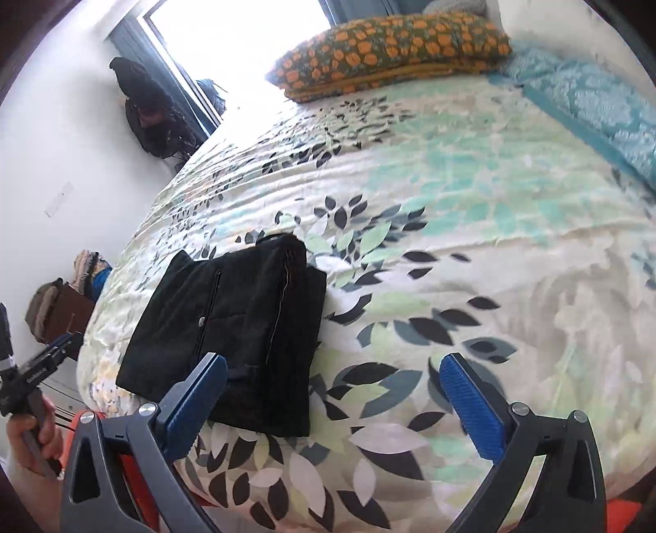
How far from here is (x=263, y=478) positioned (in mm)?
172

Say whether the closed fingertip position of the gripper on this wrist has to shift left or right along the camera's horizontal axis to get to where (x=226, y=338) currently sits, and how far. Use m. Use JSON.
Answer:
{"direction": "left", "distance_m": 0.099}

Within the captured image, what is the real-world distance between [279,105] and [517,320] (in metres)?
1.301

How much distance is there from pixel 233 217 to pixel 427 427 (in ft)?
1.542

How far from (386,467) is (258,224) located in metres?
0.391

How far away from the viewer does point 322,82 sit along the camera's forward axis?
2.404 ft

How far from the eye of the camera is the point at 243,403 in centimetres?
17.2

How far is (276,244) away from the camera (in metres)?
0.235

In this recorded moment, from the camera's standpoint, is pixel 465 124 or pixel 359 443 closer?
pixel 359 443

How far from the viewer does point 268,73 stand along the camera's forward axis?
67.6 cm

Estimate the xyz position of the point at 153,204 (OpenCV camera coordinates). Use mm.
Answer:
(-762, -333, 847)

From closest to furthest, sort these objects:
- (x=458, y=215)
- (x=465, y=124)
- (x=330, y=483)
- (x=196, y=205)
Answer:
1. (x=330, y=483)
2. (x=458, y=215)
3. (x=465, y=124)
4. (x=196, y=205)

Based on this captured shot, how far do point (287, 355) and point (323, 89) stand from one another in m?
0.998

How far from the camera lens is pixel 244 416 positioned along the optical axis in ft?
0.581

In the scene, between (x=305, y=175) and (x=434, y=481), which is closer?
(x=434, y=481)

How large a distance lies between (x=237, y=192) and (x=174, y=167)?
2.523 metres

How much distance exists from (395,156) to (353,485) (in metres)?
0.481

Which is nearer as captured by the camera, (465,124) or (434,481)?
(434,481)

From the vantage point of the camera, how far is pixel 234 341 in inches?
8.18

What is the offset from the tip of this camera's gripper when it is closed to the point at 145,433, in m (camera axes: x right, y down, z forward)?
(-0.060, 0.011, -0.077)

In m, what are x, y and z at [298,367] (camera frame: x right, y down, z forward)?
(-0.028, 0.070, 0.198)

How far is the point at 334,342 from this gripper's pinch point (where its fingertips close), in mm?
111

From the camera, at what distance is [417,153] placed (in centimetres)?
39.6

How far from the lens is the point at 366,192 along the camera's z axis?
370mm

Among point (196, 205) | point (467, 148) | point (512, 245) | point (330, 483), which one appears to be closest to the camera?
point (330, 483)

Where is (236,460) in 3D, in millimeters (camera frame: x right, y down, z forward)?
(-93, 175, 189)

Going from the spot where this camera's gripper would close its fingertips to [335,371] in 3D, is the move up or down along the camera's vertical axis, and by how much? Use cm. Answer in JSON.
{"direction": "down", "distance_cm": 4.5}
